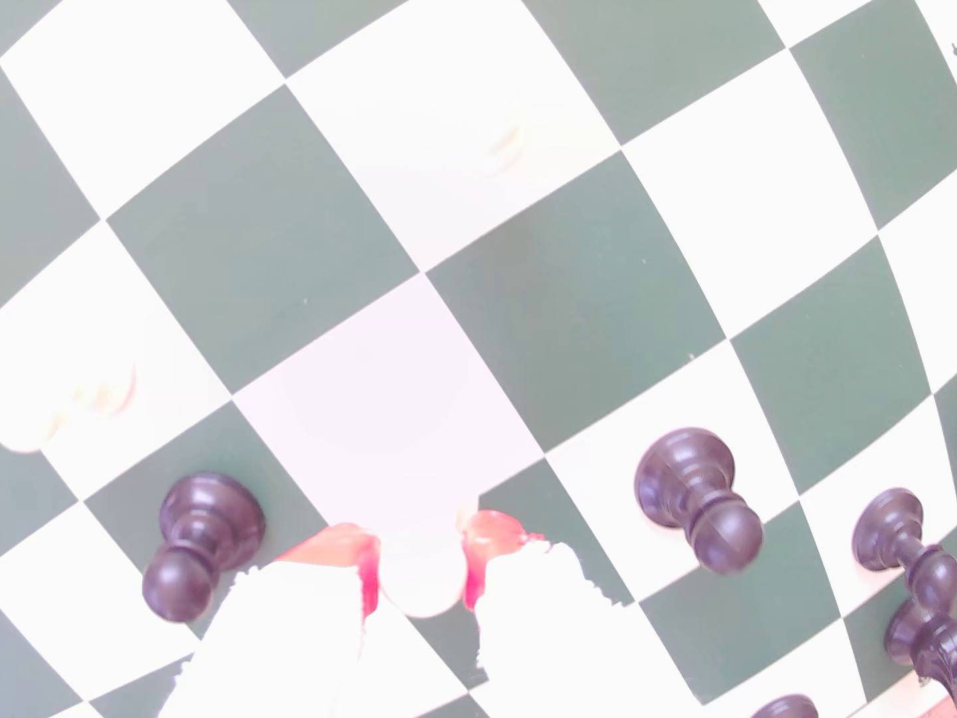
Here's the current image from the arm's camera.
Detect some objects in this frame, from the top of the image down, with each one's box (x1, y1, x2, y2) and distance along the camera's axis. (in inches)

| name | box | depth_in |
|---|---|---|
| black chess pawn | [635, 427, 764, 574] | 4.9 |
| black chess pawn | [143, 473, 266, 622] | 5.0 |

